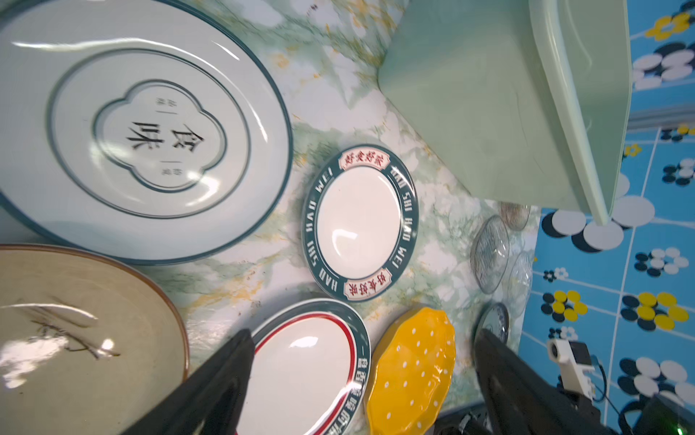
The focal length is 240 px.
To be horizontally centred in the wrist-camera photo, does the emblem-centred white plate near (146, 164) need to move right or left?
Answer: right
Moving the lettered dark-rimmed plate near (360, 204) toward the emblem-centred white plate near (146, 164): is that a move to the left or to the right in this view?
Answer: left
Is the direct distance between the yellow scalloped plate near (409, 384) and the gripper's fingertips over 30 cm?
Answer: yes
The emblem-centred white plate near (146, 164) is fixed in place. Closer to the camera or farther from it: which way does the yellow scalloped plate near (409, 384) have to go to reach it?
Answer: closer
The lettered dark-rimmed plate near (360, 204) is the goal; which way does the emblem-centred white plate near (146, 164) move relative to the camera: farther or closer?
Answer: farther
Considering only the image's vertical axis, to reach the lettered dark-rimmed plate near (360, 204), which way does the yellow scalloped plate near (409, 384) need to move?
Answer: up
